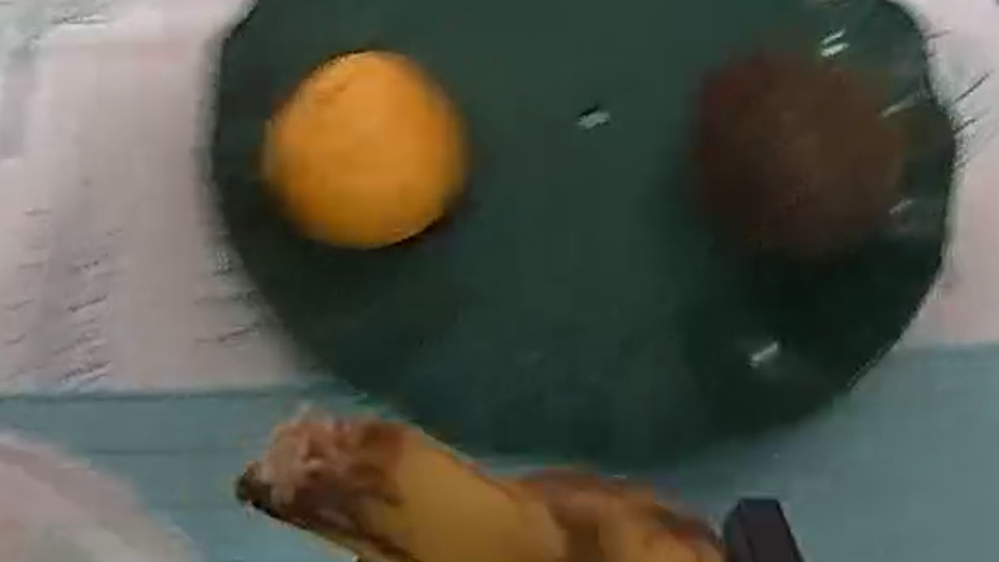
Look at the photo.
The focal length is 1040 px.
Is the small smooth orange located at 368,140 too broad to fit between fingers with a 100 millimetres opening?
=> nope
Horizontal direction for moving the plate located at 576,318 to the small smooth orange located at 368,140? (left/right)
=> left
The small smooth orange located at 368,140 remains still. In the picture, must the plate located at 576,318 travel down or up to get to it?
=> up
